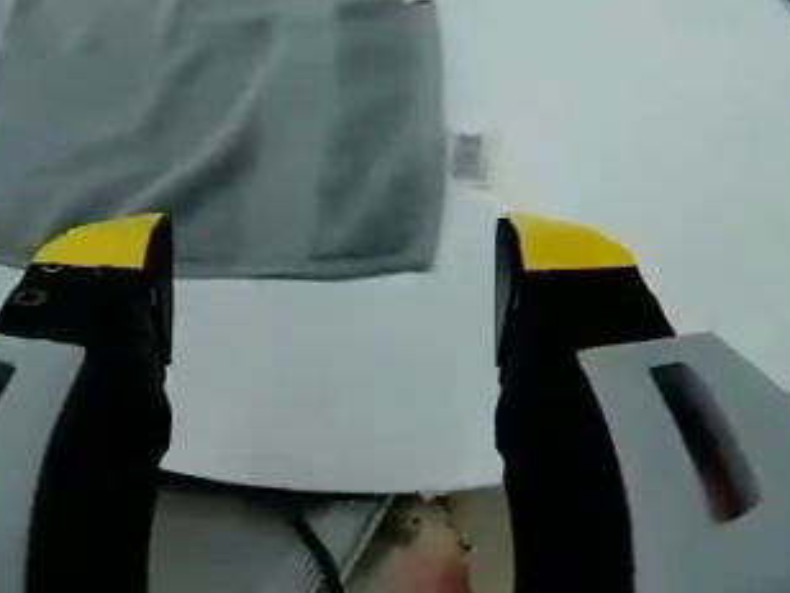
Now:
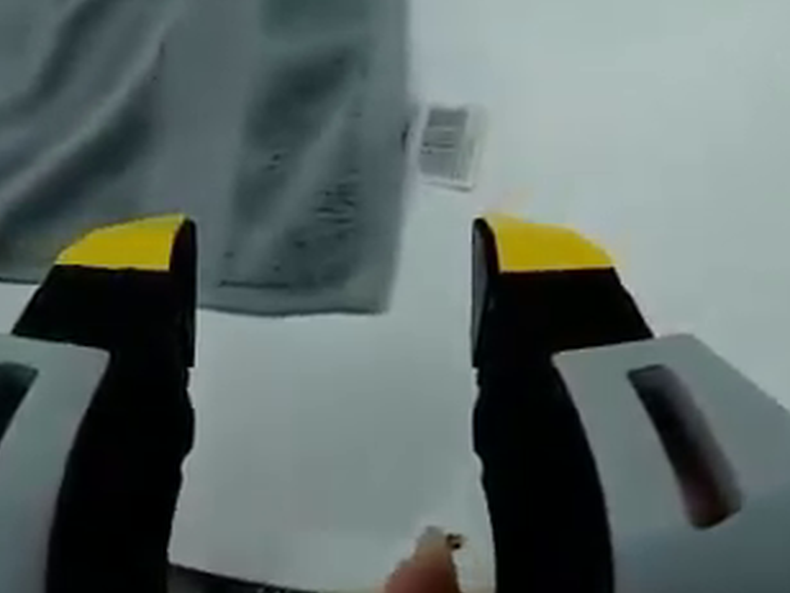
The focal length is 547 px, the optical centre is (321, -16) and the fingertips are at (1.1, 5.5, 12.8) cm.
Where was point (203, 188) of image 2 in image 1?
[294, 194]
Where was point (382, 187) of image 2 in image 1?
[428, 187]
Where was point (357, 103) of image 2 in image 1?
[409, 133]
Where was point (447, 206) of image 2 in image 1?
[473, 199]
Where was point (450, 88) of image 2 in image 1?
[475, 120]
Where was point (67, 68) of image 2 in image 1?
[173, 112]
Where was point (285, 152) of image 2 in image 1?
[357, 168]
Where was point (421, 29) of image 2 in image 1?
[452, 80]
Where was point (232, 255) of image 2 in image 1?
[317, 238]
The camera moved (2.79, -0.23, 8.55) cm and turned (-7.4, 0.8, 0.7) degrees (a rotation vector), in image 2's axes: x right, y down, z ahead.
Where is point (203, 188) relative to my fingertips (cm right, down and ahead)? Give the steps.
In image 1: (294, 194)
Lens distortion: too large to triangulate
Depth by eye: about 18.5 cm
Right of the camera: about -4.3 cm
Down from the camera: about 7.4 cm
From the fingertips = (right, down, depth) - fingertips = (-4.3, 7.4, 18.5) - (1.1, 5.5, 12.8) = (-5.4, 1.9, 5.7) cm
Between the fingers? no
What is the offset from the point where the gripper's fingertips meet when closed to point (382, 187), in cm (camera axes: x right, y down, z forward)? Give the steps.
In image 1: (428, 187)
Lens distortion: too large to triangulate
Depth by eye: about 16.8 cm
Right of the camera: about 2.0 cm
Down from the camera: about 6.6 cm
From the fingertips = (right, down, depth) - fingertips = (2.0, 6.6, 16.8) - (1.1, 5.5, 12.8) = (0.9, 1.1, 4.0) cm
Between the fingers? no
